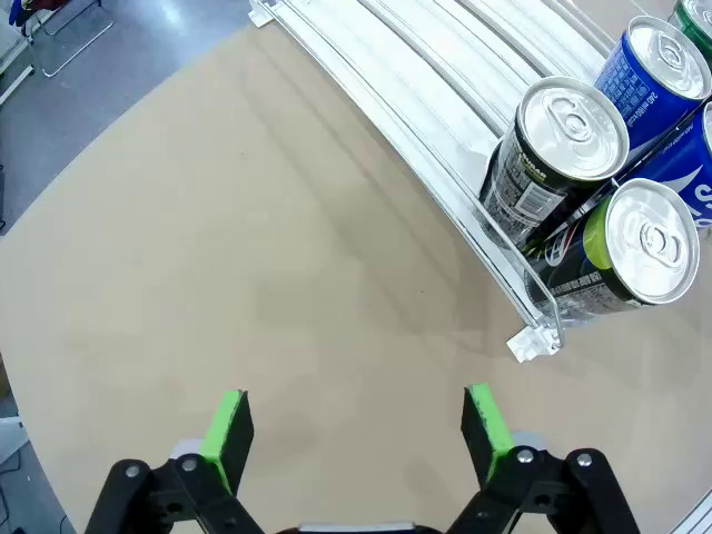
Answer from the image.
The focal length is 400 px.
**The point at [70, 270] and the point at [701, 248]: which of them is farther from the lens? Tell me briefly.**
The point at [70, 270] is farther.

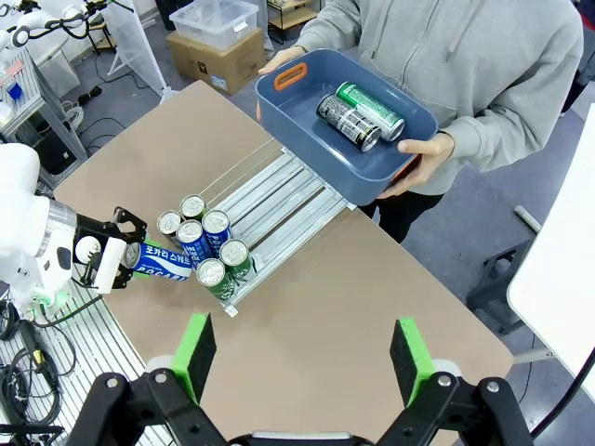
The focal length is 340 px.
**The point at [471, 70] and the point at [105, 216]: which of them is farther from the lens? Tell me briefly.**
The point at [105, 216] is farther.

